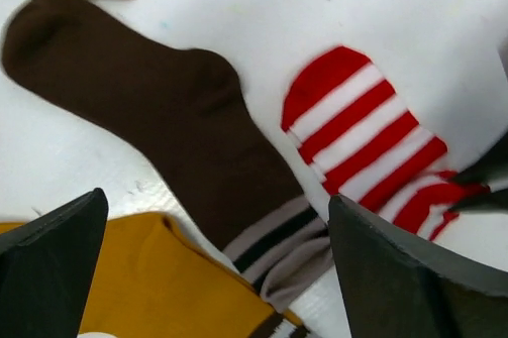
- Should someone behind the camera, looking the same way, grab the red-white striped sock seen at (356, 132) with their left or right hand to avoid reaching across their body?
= right
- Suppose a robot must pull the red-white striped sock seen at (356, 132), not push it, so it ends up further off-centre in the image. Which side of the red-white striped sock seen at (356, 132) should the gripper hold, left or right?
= right
